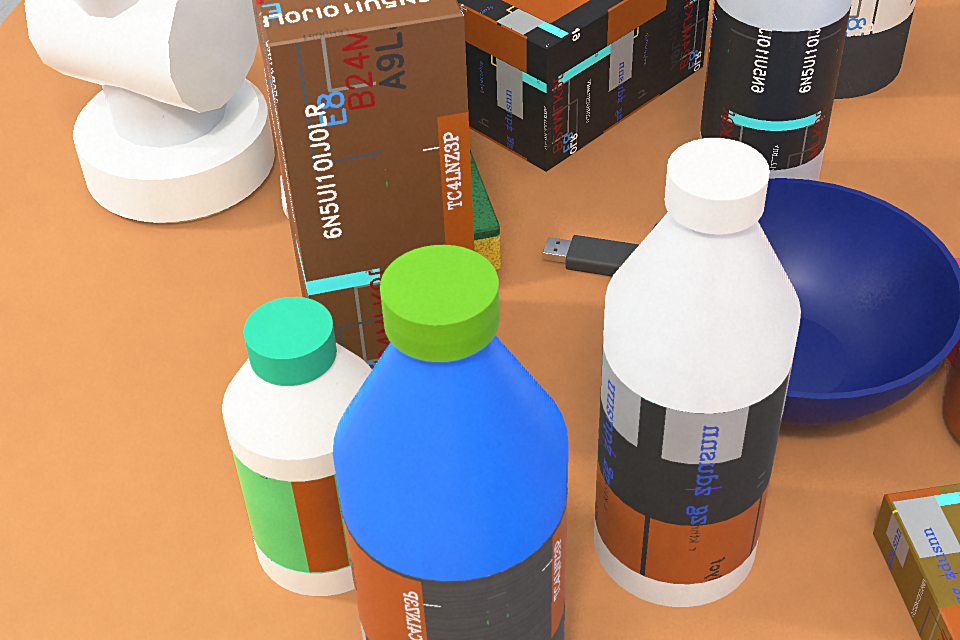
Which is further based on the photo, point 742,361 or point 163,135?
point 163,135

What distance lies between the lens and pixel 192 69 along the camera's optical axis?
2.026 ft

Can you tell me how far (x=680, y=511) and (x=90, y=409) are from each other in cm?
27.1

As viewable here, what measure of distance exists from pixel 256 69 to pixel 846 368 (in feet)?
1.258

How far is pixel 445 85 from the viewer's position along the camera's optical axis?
18.13 inches

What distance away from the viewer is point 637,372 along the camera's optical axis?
1.396ft

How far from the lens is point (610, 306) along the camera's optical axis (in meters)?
0.432

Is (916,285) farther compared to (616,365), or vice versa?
(916,285)

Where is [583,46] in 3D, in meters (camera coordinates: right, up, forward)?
(0.051, 0.136, 0.661)

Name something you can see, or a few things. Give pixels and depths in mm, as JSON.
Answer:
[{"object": "box", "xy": [367, 144], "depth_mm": 470}]

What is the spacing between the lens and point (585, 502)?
1.765 feet

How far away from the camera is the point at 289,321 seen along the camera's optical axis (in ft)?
1.476

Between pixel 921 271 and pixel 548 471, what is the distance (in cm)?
28.1

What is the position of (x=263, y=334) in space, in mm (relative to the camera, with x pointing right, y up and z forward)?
(-73, -5, 446)

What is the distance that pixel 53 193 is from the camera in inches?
27.28

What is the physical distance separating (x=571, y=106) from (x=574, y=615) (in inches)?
11.18

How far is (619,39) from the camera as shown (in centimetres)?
68.1

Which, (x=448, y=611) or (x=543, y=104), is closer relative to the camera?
(x=448, y=611)
